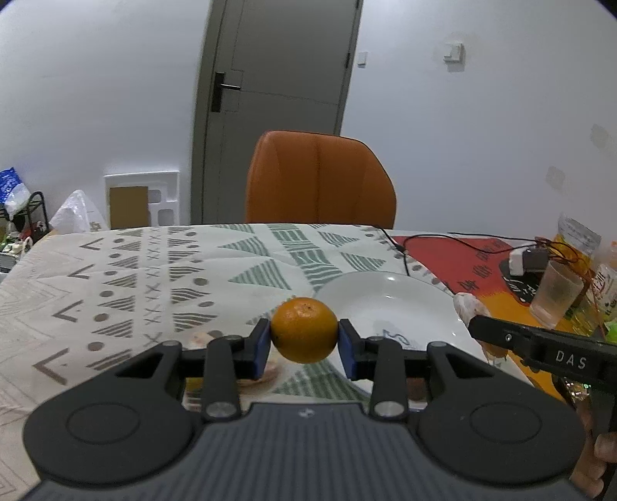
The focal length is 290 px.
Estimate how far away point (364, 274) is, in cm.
35.2
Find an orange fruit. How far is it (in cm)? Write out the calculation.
Pixel: (303, 326)
Edges: (304, 297), (304, 363)
Size in pixels = 363 - 297 = 66 px
True size ≈ 3.3 cm
Distance = focal length × true size / size in pixels = 290 × 3.3 / 66 = 14.5 cm
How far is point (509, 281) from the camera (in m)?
0.505
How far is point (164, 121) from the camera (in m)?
1.318
